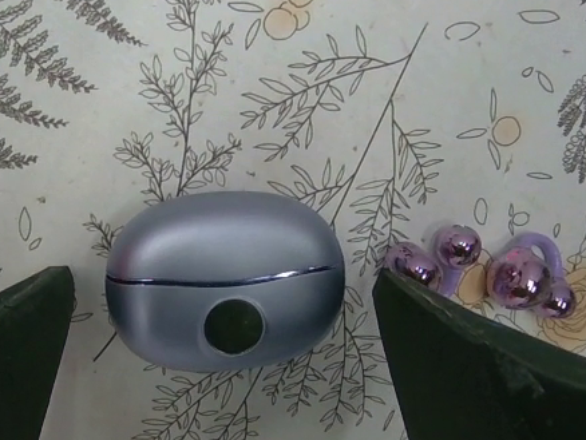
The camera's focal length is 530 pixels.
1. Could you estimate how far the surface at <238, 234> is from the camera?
129 mm
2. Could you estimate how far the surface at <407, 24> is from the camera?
157 mm
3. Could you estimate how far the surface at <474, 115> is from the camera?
166 mm
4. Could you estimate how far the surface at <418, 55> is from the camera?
159 mm
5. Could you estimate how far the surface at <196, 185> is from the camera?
150 mm
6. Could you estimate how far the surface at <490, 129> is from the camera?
168 mm
